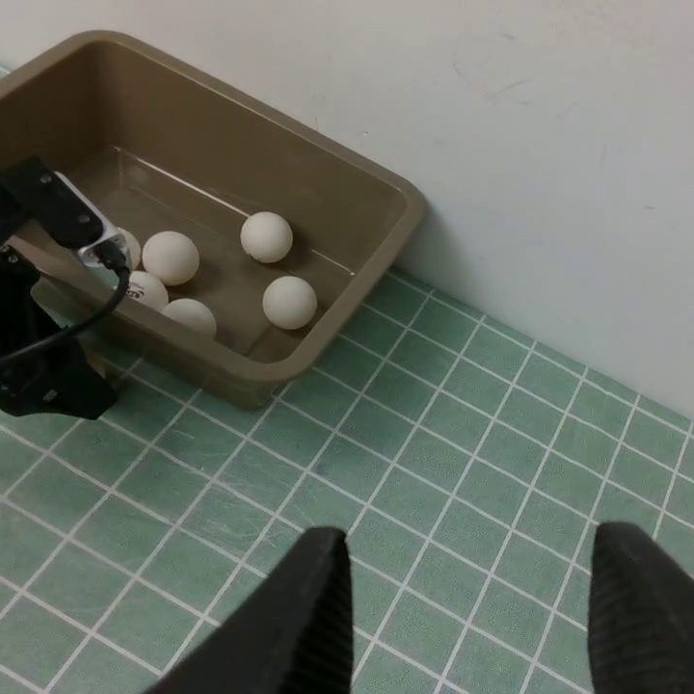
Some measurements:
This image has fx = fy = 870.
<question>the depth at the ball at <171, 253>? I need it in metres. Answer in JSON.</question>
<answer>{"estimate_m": 0.637}</answer>
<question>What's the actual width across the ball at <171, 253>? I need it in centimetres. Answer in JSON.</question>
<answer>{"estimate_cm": 4.0}</answer>
